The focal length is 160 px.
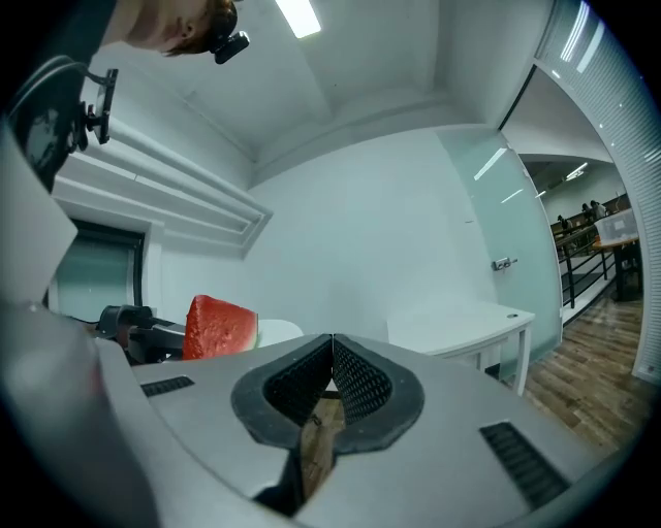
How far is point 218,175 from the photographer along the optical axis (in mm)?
1454

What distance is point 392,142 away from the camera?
1257 mm

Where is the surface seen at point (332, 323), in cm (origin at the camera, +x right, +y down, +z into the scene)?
(0.0, 54.3, 131.0)

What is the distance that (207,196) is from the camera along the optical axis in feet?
3.489

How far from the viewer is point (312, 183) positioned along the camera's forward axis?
1.490 meters

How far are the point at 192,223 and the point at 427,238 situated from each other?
216.7cm

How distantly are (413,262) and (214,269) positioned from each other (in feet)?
6.178

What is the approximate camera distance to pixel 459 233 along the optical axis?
1039mm

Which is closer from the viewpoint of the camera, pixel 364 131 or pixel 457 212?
pixel 457 212

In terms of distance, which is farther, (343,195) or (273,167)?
(273,167)

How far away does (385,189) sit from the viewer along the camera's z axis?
1.255 meters

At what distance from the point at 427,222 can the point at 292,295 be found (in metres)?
1.354

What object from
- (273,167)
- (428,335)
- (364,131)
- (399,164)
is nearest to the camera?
(428,335)

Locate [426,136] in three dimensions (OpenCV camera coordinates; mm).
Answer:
(924, -1230, 1152)

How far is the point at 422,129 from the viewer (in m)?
1.165

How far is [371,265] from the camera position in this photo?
124.9 centimetres

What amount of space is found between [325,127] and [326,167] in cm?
78.1

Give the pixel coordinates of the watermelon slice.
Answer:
(219, 326)
